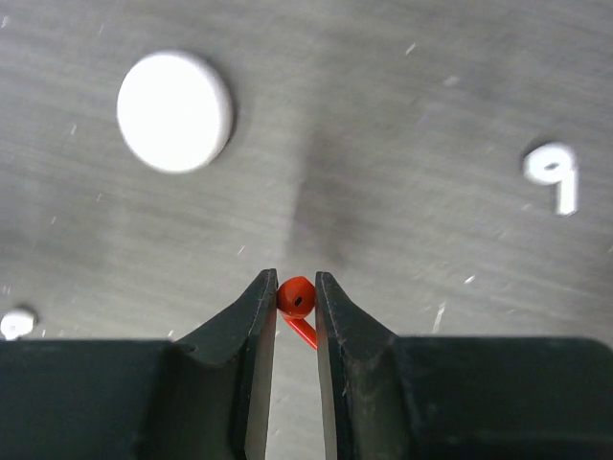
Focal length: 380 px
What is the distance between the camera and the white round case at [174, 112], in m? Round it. It's 0.16 m away.
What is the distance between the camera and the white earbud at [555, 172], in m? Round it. It's 0.15 m away.
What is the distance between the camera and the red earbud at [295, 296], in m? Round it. It's 0.14 m away.
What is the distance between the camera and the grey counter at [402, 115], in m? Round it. It's 0.16 m away.
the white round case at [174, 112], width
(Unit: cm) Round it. That'd be about 5 cm.
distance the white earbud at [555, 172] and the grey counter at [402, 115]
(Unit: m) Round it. It's about 0.07 m.
